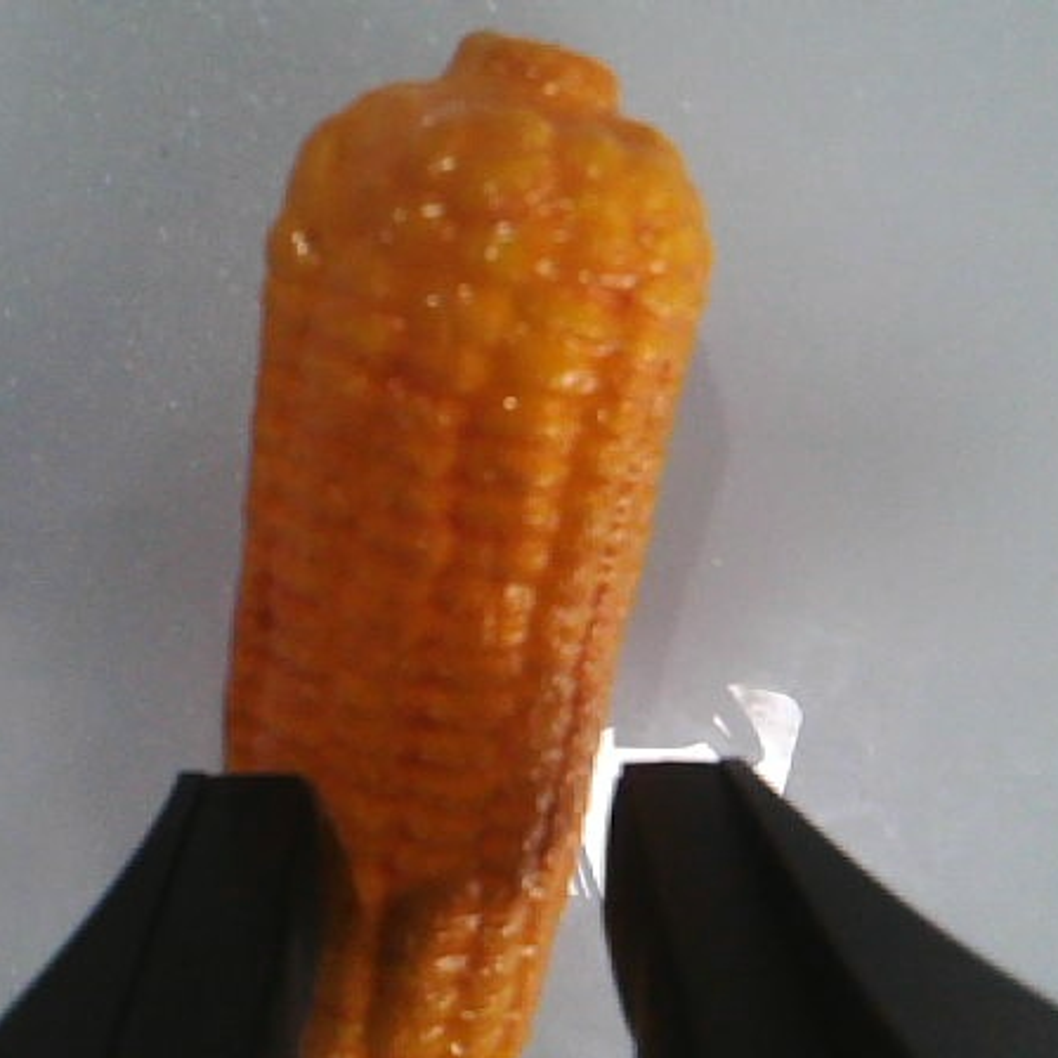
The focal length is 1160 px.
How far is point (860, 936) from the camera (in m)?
0.082
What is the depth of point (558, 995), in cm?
16.8
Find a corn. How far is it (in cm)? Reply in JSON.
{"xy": [490, 242], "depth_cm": 10.4}
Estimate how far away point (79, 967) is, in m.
0.083
